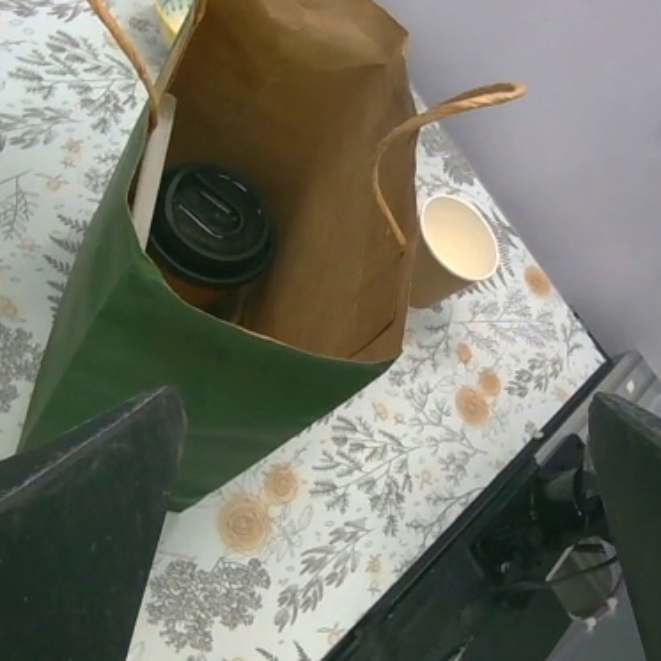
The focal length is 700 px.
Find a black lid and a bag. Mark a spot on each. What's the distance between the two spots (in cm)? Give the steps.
Black lid: pixel (213, 229), depth ~ 43.1 cm
Bag: pixel (284, 77), depth ~ 40.9 cm
Offset across the image ~ 9.9 cm
Depth offset = 43.1 - 40.9 = 2.2 cm
Straight-line distance = sqrt(offset across the image**2 + depth offset**2) = sqrt(9.9**2 + 2.2**2) = 10.1 cm
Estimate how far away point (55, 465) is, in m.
0.099
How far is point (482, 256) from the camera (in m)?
0.635
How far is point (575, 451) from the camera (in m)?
0.712
